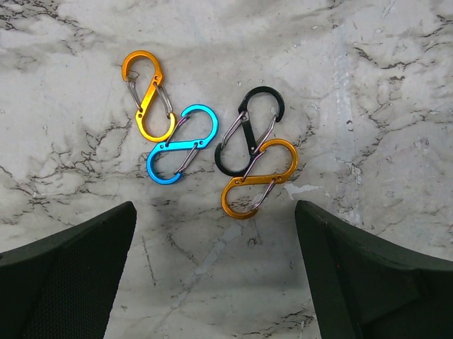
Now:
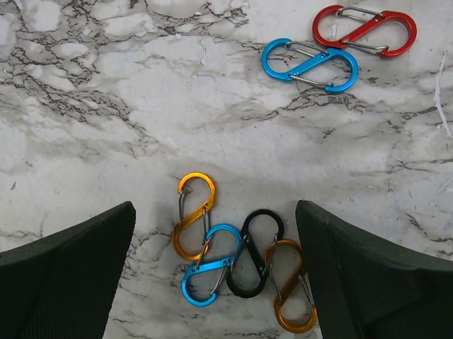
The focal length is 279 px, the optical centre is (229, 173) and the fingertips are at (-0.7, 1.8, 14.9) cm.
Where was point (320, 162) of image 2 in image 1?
[260, 13]
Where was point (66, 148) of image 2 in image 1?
[1, 62]
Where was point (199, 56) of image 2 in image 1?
out of view
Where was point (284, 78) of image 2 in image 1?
out of view
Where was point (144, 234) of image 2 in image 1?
[100, 132]
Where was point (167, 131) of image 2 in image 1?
[100, 18]
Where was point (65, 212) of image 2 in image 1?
[16, 131]
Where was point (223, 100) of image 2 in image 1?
out of view
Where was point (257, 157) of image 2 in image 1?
[197, 24]
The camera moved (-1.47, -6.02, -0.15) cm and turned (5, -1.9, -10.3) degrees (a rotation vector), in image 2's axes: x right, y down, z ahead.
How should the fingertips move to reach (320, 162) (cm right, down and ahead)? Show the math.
Same point in image 1: (260, 13)
Lens distortion: small
With the camera's turn undone = (260, 13) rotated by (-5, 1.9, 10.3) degrees = (293, 51)
Parallax in y = 51 − 162 = -111 px
Pixels from centre = 51 − 173 = -122 px
Depth = (focal length × move down − pixels from centre × move ahead) / parallax = (279 × (-6.02) − (-122) × (-0.15)) / (-111) = (-1679.58 − 18.3) / (-111) = -1697.88 / (-111) = 15.3 cm
Right of the camera = (x − centre x) × depth / focal length = (320 − 229) × 15.3 / 279 = 5.0 cm
Down from the camera = (y − centre y) × depth / focal length = (162 − 173) × 15.3 / 279 = -0.6 cm
From the fingertips = (right, down, depth) − fingertips = (5.0, -0.6, 15.3) − (-0.7, 1.8, 14.9) = (5.7, -2.4, 0.4) cm
Between the fingers? no
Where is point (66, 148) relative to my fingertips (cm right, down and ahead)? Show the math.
Same point in image 1: (1, 62)
Lens distortion: small
With the camera's turn undone = (1, 62) rotated by (-5, 1.9, 10.3) degrees = (43, 56)
Parallax in y = 56 − 148 = -92 px
Pixels from centre = 56 − 173 = -117 px
Depth = (focal length × move down − pixels from centre × move ahead) / parallax = (279 × (-6.02) − (-117) × (-0.15)) / (-92) = (-1679.58 − 17.55) / (-92) = -1697.13 / (-92) = 18.4 cm
Right of the camera = (x − centre x) × depth / focal length = (66 − 229) × 18.4 / 279 = -10.7 cm
Down from the camera = (y − centre y) × depth / focal length = (148 − 173) × 18.4 / 279 = -1.6 cm
From the fingertips = (right, down, depth) − fingertips = (-10.7, -1.6, 18.4) − (-0.7, 1.8, 14.9) = (-10.0, -3.4, 3.5) cm
Between the fingers? no
